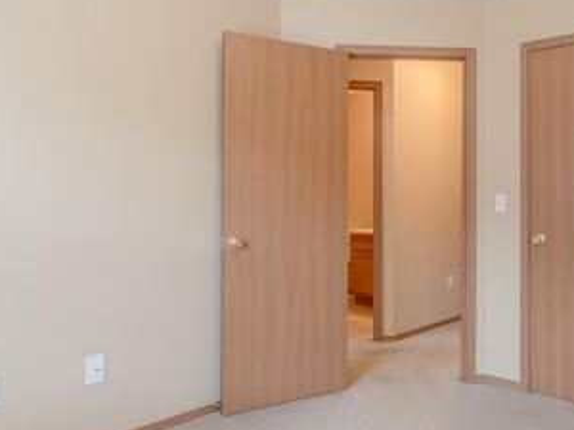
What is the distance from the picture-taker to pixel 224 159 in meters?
3.08

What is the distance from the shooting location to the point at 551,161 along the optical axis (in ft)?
10.7

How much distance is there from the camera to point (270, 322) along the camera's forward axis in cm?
324

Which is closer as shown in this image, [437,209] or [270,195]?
[270,195]

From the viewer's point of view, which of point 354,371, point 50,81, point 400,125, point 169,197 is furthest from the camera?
point 400,125

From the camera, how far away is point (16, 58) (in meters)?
2.42

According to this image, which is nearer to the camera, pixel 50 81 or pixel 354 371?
pixel 50 81

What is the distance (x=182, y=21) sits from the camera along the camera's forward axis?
298 centimetres

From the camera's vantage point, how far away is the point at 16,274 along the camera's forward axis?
248cm

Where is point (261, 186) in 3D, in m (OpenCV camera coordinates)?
(-0.13, -0.16, 3.18)

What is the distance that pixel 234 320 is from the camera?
3.14 metres

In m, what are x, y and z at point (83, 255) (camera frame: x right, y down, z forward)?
(-0.88, 0.17, 2.67)

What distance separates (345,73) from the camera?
3.41 metres

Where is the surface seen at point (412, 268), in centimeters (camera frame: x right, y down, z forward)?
(101, 42, 474)

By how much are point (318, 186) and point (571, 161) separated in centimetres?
140

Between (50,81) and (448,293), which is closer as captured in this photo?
(50,81)

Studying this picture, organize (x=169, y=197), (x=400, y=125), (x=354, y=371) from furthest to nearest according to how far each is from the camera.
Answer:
(x=400, y=125), (x=354, y=371), (x=169, y=197)

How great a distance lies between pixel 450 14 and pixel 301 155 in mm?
1284

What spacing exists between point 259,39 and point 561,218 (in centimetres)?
193

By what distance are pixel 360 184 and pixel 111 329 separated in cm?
373

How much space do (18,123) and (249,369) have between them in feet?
5.41

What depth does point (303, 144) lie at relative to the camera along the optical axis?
3284 millimetres

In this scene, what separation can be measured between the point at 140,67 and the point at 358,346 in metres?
2.64
